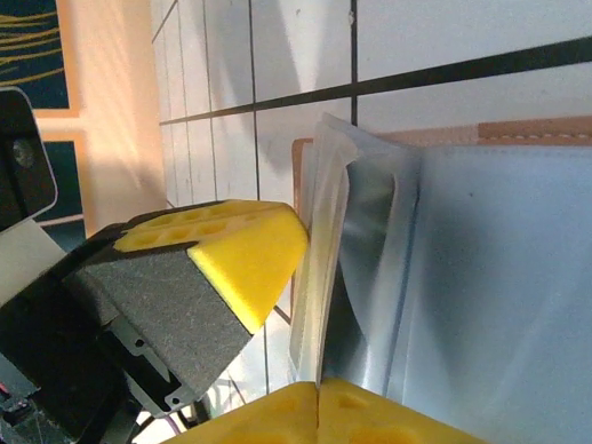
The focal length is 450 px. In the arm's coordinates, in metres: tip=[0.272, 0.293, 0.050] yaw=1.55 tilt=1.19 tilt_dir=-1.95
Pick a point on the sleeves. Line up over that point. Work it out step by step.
Sleeves: at (512, 279)
Going straight down, the gripper lands at: (458, 371)
Offset right in the image: about 0.014 m
Offset up in the image: about 0.025 m
Image right, in the arm's axes = (cos(yaw), sin(yaw)) = (cos(1.55), sin(1.55)) = (0.021, 1.000)
Image up, in the arm's axes = (-sin(yaw), cos(yaw)) = (-1.000, 0.021)
Move = offset right * image right + offset up * image up = 0.014 * (0.021, 1.000) + 0.025 * (-1.000, 0.021) = (-0.025, 0.015) m
Target = tip + move = (0.272, 0.293) + (-0.025, 0.015) = (0.247, 0.308) m
Length of the move = sqrt((-0.025)^2 + 0.015^2) = 0.029 m
Lined up before moving (within 0.02 m)? 0.029 >= 0.02, so no
